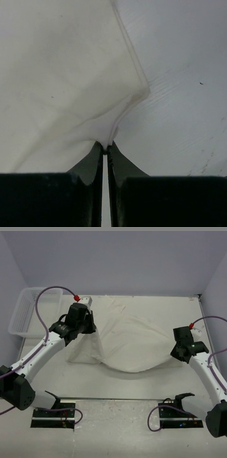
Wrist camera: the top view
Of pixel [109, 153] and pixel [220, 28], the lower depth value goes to pixel [109, 153].
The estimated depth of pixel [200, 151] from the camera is twenty-seven centimetres.
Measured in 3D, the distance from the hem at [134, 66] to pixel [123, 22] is six centimetres.
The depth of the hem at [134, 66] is twenty-five centimetres.
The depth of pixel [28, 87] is twenty-five centimetres.
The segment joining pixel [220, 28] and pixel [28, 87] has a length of twenty-six centimetres.
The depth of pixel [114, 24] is twenty-four centimetres.
